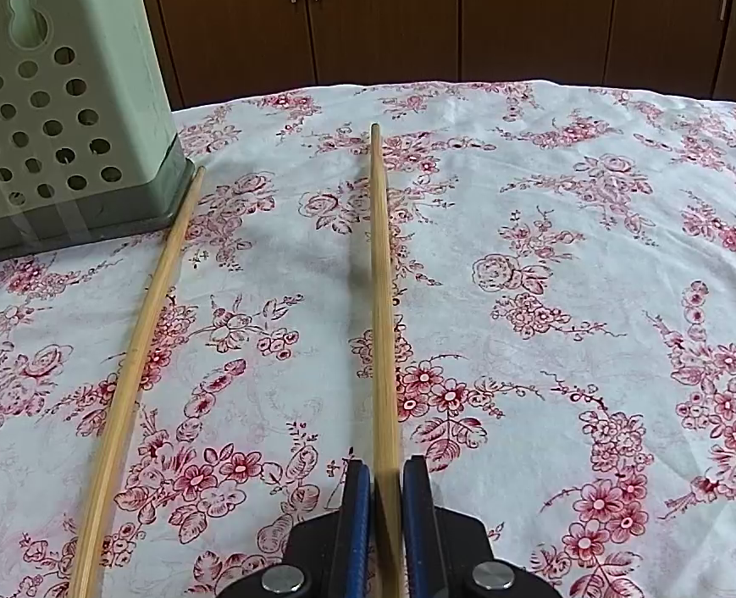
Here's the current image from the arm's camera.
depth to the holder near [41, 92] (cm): 16.4
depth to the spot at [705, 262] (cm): 18.1
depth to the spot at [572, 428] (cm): 13.4
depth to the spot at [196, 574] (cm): 11.2
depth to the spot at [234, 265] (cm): 19.5
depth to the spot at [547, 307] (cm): 16.8
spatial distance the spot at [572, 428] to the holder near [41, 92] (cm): 22.1
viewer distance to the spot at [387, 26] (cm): 119.1
